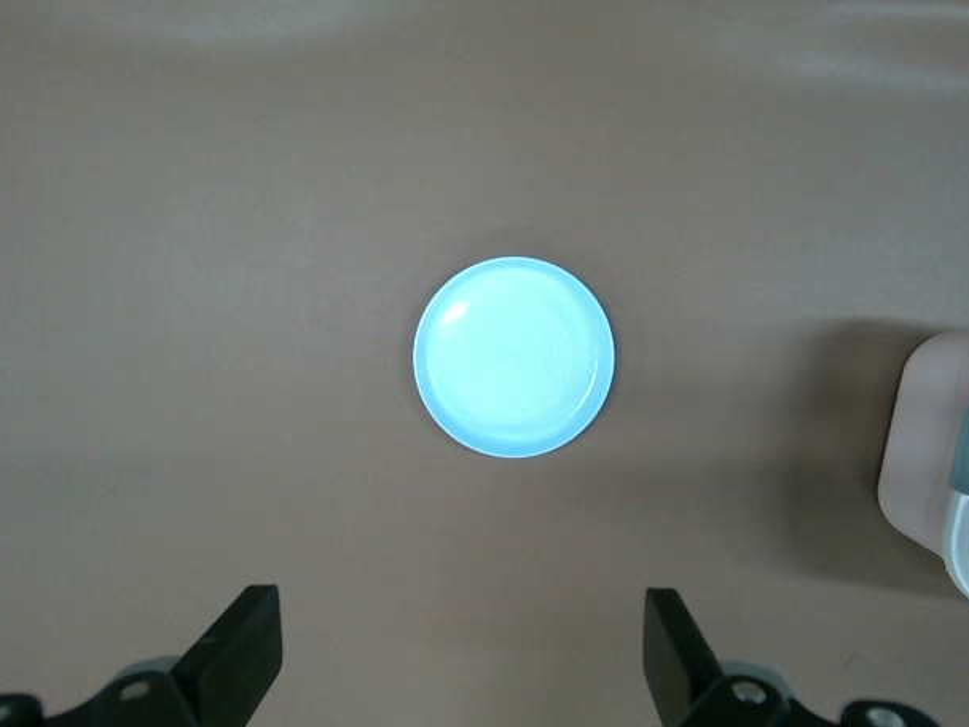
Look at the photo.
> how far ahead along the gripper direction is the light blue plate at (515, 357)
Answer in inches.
The light blue plate at (515, 357): 16.8 inches.
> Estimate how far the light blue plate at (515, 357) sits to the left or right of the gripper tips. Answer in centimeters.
Close to 2.3 centimeters to the right.
